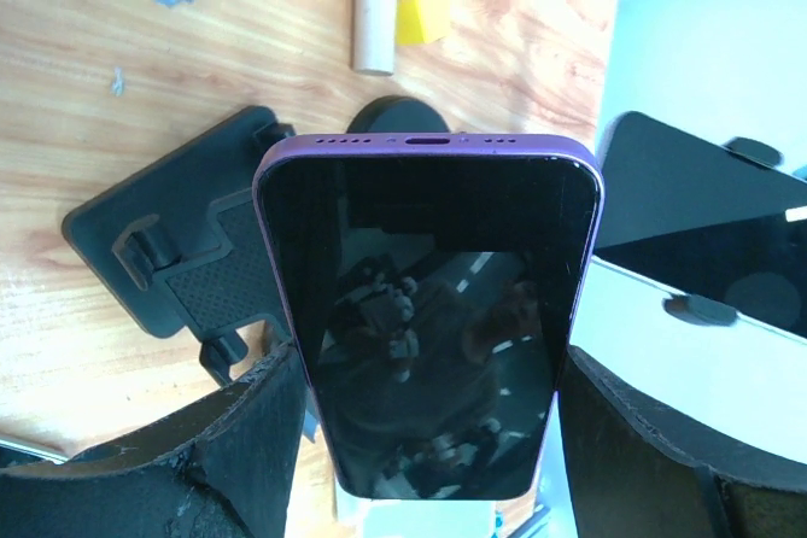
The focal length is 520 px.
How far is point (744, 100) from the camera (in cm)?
58.4
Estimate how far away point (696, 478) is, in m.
0.071
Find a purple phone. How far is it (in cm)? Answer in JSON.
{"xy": [428, 228], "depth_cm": 10.8}
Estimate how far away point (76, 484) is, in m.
0.051
